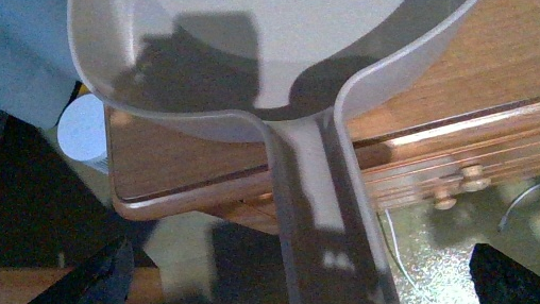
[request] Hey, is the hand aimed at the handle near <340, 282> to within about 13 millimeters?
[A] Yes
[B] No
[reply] [B] No
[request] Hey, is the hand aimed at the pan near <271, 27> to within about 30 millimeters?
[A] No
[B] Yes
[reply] [B] Yes
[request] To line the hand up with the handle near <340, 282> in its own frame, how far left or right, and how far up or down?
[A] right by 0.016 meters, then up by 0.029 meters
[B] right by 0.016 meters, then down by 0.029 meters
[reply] [B] right by 0.016 meters, then down by 0.029 meters
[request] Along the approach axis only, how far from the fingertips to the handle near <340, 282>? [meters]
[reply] 0.020 meters.
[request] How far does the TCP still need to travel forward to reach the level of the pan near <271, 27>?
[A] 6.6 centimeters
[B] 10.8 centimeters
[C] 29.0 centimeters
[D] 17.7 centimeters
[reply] [D] 17.7 centimeters
